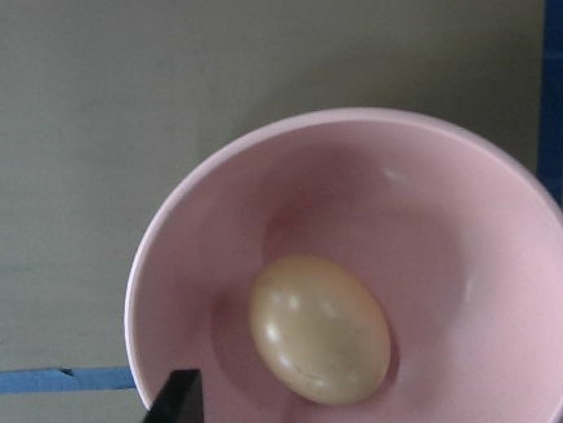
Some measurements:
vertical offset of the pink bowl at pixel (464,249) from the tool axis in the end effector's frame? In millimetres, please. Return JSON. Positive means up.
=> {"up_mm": 24}
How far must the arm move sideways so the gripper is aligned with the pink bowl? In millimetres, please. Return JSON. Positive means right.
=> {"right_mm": 33}
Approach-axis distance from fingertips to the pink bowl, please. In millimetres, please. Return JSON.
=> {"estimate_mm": 49}
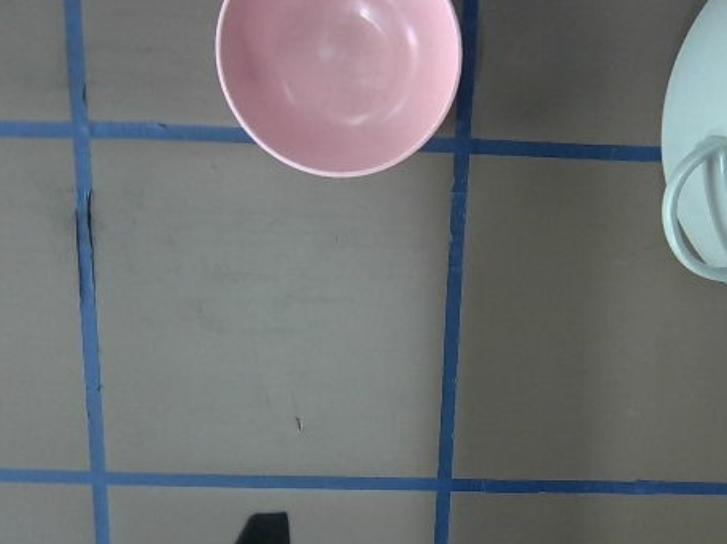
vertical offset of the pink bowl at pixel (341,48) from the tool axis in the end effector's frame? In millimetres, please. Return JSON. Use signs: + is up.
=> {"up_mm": 158}
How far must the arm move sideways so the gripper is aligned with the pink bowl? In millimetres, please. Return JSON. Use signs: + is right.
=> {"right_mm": -80}
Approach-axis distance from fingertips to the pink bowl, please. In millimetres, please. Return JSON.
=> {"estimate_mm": 303}
